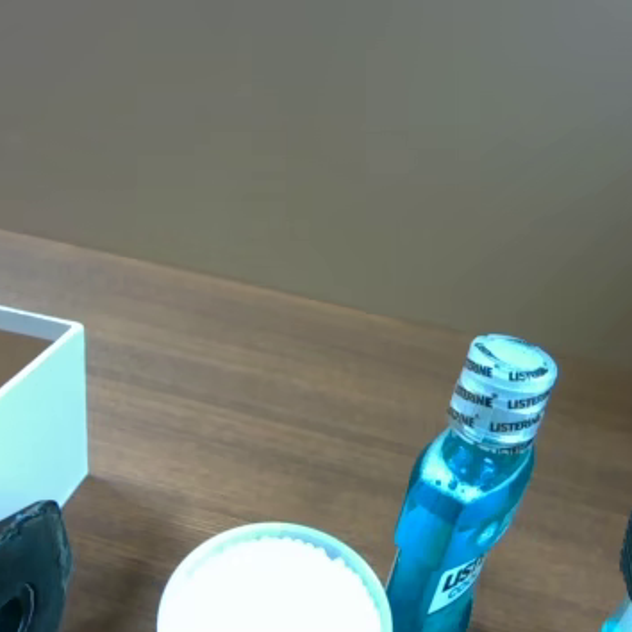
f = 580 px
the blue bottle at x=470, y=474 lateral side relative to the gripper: right
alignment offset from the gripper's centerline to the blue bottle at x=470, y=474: 3.7 centimetres to the right; 6.1 centimetres down
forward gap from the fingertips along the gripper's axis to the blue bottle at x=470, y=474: 8.9 centimetres
